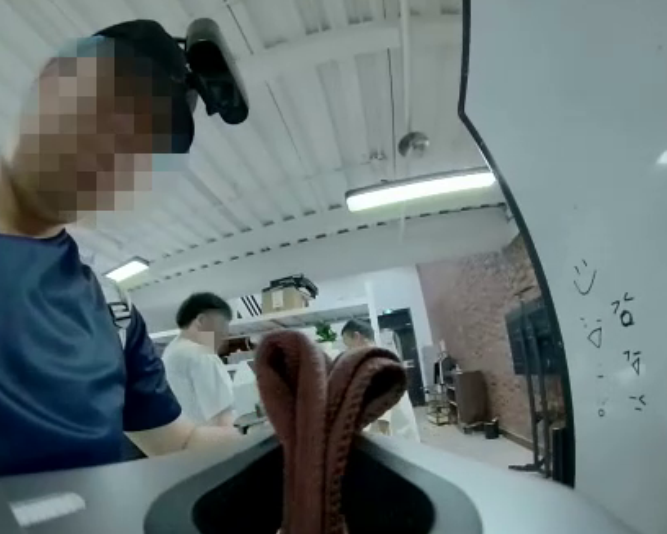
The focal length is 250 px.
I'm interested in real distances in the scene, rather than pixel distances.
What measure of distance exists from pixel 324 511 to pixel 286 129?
203.2cm

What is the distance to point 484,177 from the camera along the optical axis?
1.679m

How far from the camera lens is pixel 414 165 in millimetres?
2213

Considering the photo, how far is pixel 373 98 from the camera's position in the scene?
1.590 metres

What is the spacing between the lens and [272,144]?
6.054 ft

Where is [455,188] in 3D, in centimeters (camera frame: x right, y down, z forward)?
(91.6, -61.1, 181.8)

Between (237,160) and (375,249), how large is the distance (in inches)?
70.78

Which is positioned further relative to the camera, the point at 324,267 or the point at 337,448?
the point at 324,267

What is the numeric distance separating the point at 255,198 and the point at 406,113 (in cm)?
151.1

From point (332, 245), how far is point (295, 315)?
1.323m

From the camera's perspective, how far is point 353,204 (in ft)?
6.095

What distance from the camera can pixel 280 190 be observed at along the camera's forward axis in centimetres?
233.4

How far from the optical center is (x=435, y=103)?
162.4cm

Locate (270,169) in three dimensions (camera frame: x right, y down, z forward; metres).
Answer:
(-0.520, -0.847, 2.073)

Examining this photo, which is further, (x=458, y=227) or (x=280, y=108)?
(x=458, y=227)

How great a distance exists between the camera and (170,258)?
9.549ft

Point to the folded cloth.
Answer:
[301, 454]

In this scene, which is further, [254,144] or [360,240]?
[360,240]
